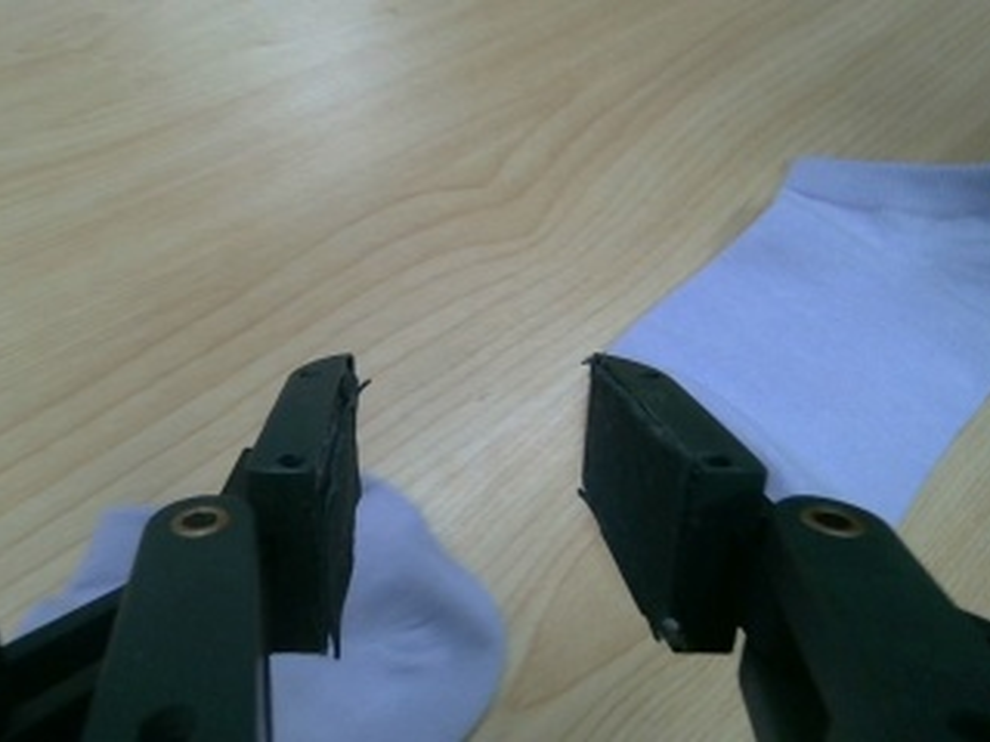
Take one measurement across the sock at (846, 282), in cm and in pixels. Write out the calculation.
True span ≈ 8.2 cm
Edge pixels: (768, 211), (979, 403)
Span in the image = √((979 − 768)² + (403 − 211)²) = 285 px
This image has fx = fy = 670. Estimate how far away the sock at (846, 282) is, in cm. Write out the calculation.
Depth = focal length × true span / span in the image = 670 × 8.2 / 285 = 19.3 cm
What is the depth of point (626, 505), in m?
0.09
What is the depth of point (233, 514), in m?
0.07
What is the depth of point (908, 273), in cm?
21.2
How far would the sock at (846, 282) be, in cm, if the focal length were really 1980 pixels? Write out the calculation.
Depth = focal length × true span / span in the image = 1980 × 8.2 / 285 = 57.0 cm
